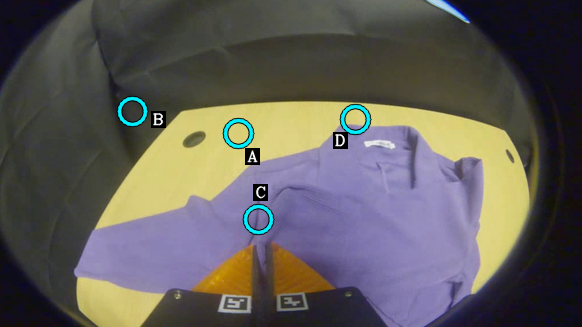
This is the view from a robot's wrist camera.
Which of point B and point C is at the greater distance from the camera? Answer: point B
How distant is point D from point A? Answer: 0.241 meters
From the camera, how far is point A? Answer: 0.354 meters
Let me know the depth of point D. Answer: 0.353 meters
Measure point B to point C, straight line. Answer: 0.714 meters
